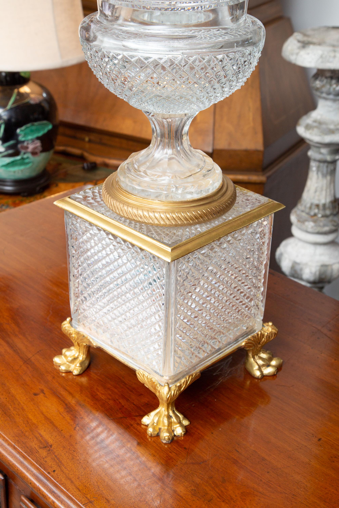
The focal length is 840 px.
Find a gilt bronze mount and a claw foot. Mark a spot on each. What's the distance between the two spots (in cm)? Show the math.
Gilt bronze mount: at (168, 208), depth ≈ 77.2 cm
Claw foot: at (166, 408), depth ≈ 80.3 cm
Offset in the image plane ≈ 18.8 cm
Depth offset = 80.3 - 77.2 = 3.1 cm
Straight-line distance = √(offset in the image plane² + depth offset²) = √(18.8² + 3.1²) = 19.1 cm
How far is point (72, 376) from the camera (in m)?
0.879
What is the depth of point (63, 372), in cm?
88.1
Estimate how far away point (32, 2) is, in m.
1.164
